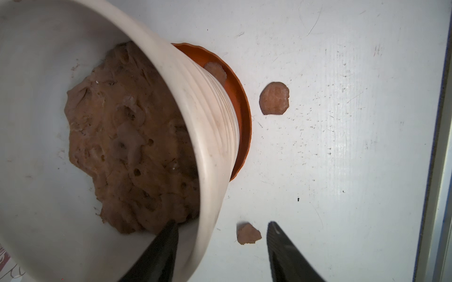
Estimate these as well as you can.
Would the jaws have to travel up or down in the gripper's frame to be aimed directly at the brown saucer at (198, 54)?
Up
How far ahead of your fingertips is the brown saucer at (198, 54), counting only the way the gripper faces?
19.2 centimetres
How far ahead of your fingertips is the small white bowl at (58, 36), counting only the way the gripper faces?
7.8 centimetres
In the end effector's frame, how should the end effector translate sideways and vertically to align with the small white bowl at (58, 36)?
Left: 12.5 centimetres; up: 9.8 centimetres
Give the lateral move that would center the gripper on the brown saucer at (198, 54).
Left: 3.5 centimetres
